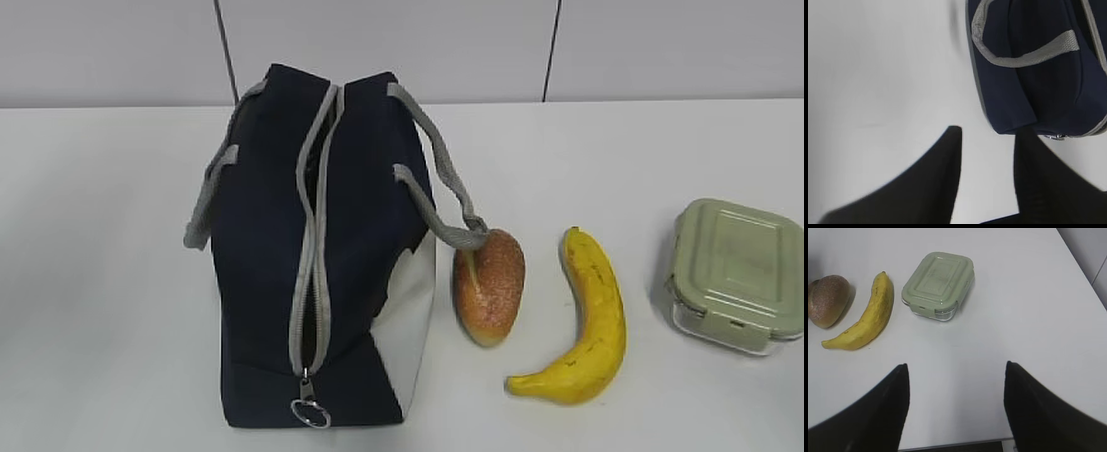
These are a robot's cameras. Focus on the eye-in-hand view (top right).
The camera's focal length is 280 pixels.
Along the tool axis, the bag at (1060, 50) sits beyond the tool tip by 7.0 inches.
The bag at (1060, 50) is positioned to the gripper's right.
